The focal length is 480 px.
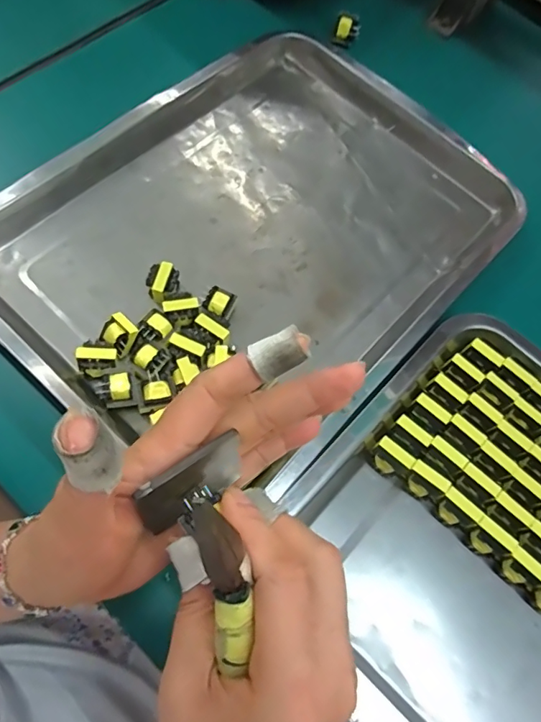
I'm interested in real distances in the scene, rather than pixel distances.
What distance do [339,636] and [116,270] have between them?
28.6 centimetres

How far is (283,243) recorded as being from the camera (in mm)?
383

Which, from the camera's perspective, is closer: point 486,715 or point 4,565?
point 4,565

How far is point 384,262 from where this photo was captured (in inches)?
15.19

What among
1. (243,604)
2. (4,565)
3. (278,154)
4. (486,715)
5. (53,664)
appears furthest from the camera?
(278,154)

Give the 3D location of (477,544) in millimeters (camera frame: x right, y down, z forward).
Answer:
(125, 111, 287)

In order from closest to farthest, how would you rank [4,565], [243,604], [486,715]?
[243,604], [4,565], [486,715]

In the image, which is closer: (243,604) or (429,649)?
(243,604)

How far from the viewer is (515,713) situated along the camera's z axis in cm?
26.4

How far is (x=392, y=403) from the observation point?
1.039 feet

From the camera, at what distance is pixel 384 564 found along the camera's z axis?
290mm

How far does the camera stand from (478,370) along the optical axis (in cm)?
32.8

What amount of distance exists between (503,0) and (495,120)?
0.131 meters

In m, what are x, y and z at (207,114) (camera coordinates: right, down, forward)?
(-0.055, -0.213, 0.421)

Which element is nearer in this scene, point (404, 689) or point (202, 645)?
point (202, 645)

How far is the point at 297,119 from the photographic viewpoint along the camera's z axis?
1.449ft

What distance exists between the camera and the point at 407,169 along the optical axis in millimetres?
429

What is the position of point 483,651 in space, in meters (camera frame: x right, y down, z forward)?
(0.124, 0.170, 0.275)

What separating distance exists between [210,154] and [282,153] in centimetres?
6.3

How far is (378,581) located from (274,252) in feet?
0.807

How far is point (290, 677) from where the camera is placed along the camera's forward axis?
0.496 ft

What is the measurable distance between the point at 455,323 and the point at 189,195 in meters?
0.230

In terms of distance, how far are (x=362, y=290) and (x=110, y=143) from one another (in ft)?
0.744
